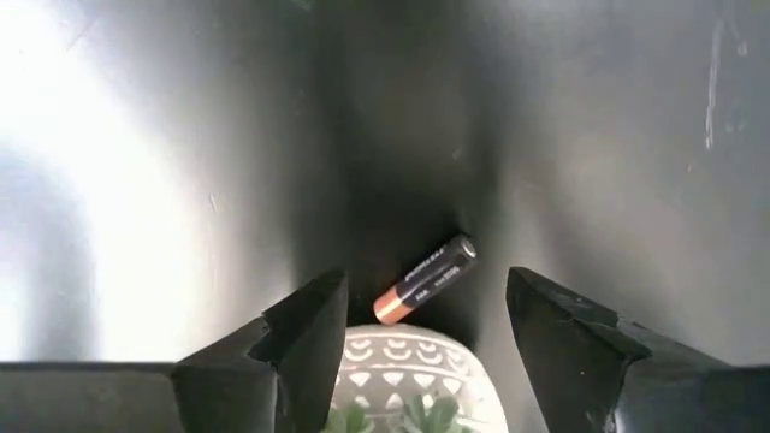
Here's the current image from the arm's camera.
Operator: Could you tell me how far to the left or right the white patterned pot seen at (415, 379) is from the fingers? Reply in plain English.
Robot: For the fingers to line up with the white patterned pot seen at (415, 379), the hand should shift 0.003m to the left.
Operator: how about the white patterned pot seen at (415, 379), up or down from the gripper's centerline in the gripper cam? Reply in plain English.
Robot: In the wrist camera frame, the gripper points at the white patterned pot seen at (415, 379) by going down.
Operator: Give the depth of the white patterned pot seen at (415, 379) relative to the camera. Reply in plain English.
Robot: The photo places the white patterned pot seen at (415, 379) at a depth of 0.111m.
